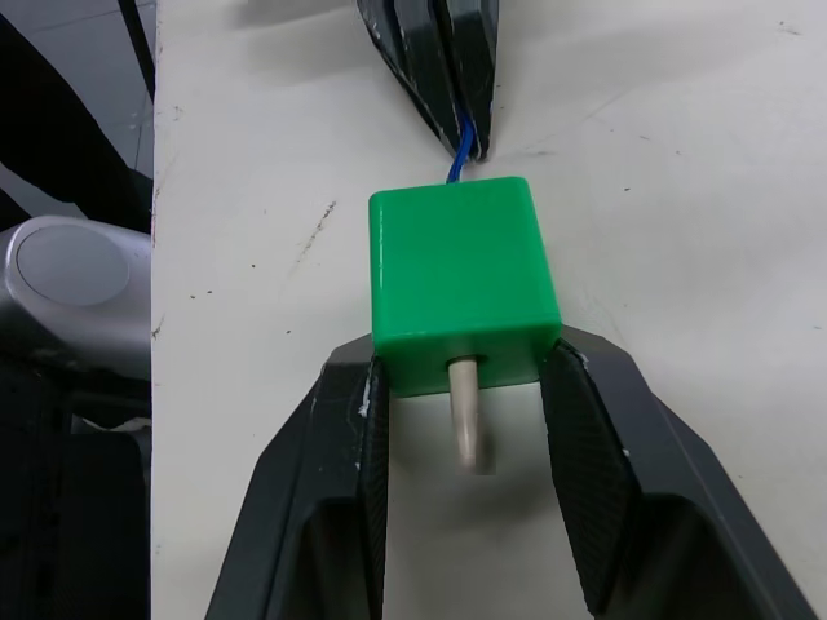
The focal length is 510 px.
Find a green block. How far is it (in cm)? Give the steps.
Location: (461, 277)
Edges: (372, 296), (550, 276)
Apparent span = √((550 - 372)² + (296 - 276)²) = 179 px
True span ≈ 2.9 cm
Depth = focal length · true span / apparent span = 510 · 2.9 / 179 = 8.3 cm
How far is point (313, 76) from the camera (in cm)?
14.7
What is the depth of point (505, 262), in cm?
8.2
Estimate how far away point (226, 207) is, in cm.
13.0
